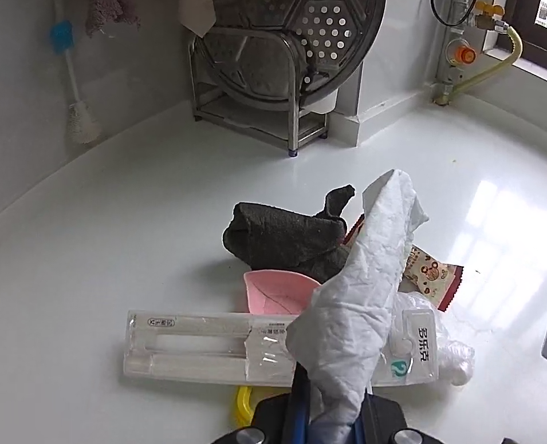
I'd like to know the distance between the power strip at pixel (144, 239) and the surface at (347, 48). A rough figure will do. This photo doesn't show any power strip.
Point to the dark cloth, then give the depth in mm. (283, 239), 290 millimeters
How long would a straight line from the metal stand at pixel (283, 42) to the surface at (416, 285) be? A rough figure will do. Looks like 308 millimeters.
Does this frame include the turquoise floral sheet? No.
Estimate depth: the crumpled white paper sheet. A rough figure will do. It's 94 millimeters away.
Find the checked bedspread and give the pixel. The camera can't see the checked bedspread from here.
